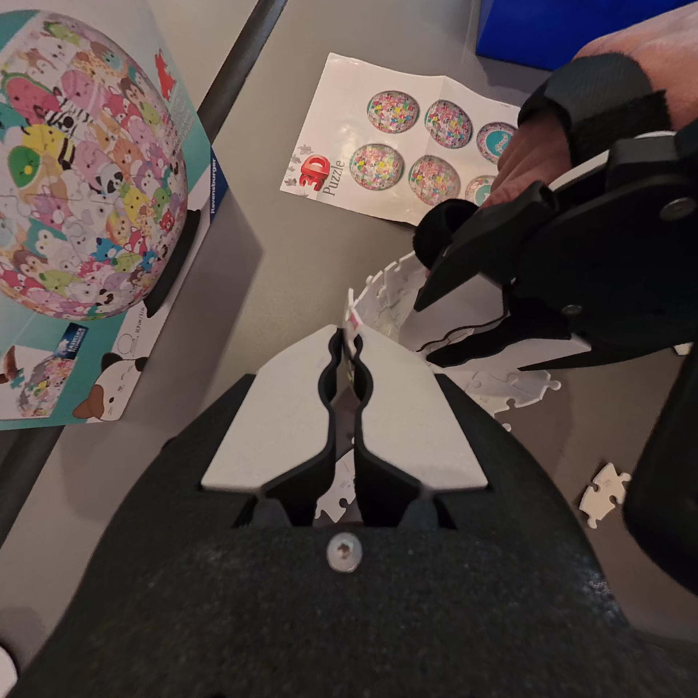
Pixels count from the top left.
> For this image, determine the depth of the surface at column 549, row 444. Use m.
about 0.212 m
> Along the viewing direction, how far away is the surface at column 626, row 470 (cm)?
about 21.2 cm
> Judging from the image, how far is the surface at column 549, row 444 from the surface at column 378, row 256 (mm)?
about 188 mm
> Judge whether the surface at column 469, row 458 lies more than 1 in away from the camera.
yes
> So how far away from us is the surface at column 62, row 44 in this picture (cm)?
about 10.3 cm
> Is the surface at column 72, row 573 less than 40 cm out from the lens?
yes
